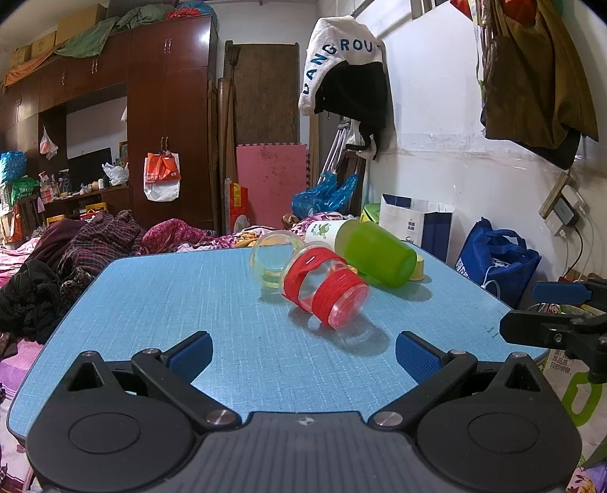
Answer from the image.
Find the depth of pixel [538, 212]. It's about 0.541 metres away.
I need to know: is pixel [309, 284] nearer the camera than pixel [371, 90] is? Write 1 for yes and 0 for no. 1
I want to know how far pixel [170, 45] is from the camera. The depth is 1.691 metres.
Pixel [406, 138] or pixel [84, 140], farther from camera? Pixel [84, 140], by depth.
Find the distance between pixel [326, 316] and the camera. 0.261 metres or so.
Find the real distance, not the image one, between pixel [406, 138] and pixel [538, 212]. roughly 0.802 metres
